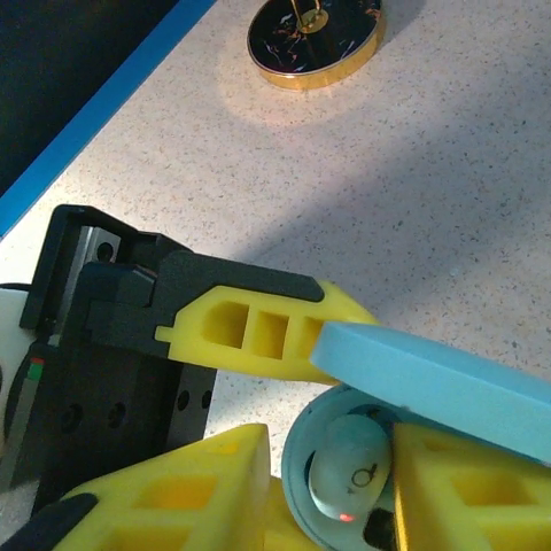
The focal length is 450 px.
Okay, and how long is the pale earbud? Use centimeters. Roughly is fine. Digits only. 2
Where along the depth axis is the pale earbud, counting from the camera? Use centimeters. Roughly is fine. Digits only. 9
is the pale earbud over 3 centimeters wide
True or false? False
